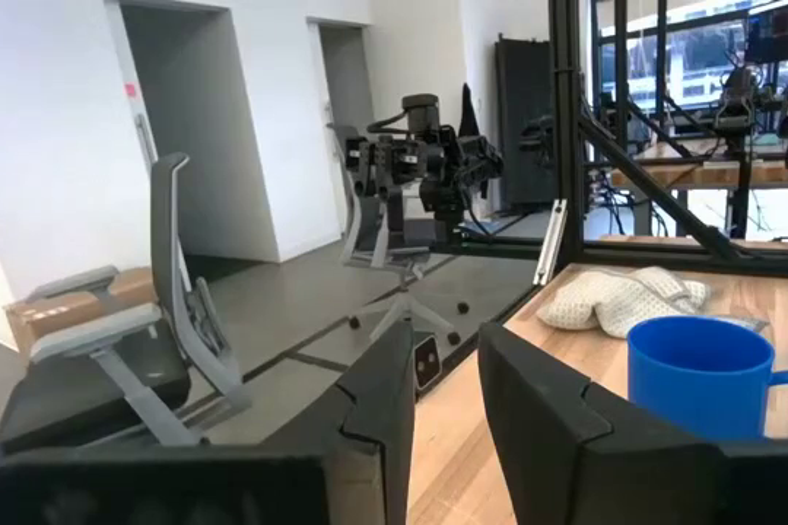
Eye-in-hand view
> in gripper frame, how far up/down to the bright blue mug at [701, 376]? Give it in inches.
Move the gripper 4.2 inches down.
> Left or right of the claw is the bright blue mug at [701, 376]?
My answer: right.
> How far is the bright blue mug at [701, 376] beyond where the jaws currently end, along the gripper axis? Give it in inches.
Roughly 5.7 inches ahead of the tips.
